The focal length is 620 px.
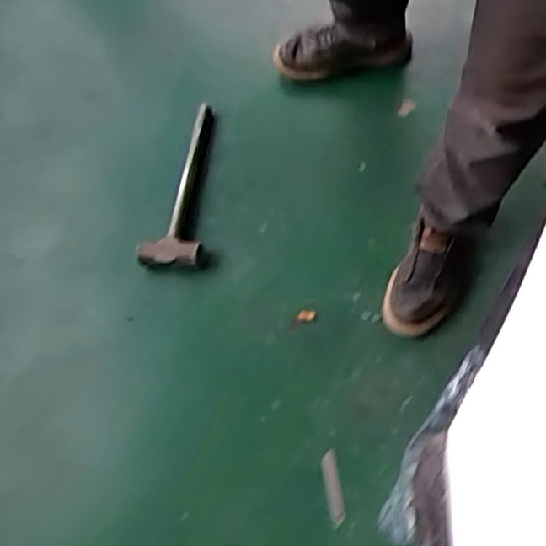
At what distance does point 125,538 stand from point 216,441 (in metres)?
0.171

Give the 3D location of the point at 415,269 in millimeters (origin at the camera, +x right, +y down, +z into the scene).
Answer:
(229, -6, 981)

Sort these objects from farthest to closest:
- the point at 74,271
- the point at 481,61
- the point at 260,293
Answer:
the point at 74,271 → the point at 260,293 → the point at 481,61

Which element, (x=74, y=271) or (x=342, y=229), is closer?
(x=342, y=229)

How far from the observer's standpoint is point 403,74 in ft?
3.845

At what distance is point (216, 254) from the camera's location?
3.642 feet

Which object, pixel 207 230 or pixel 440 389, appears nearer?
pixel 440 389

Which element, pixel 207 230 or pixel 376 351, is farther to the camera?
pixel 207 230

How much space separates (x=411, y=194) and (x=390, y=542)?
588mm

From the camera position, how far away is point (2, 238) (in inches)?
45.20

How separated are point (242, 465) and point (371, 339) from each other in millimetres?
275

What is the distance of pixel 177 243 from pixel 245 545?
0.479m

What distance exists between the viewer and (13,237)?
1.172 metres

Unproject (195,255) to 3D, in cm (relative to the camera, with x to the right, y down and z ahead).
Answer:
(-12.7, -3.1, 108.2)

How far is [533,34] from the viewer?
536mm

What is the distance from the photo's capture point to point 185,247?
1.081 meters

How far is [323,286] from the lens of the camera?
107.0cm

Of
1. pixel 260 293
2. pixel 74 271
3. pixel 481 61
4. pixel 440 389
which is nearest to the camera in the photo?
pixel 481 61

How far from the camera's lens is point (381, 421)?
3.207 ft

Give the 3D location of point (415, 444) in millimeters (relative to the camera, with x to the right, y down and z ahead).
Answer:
(214, 255, 934)

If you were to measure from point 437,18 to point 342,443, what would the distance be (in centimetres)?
81.9

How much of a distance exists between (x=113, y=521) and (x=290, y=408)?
0.286 meters

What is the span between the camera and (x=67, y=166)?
1372 millimetres
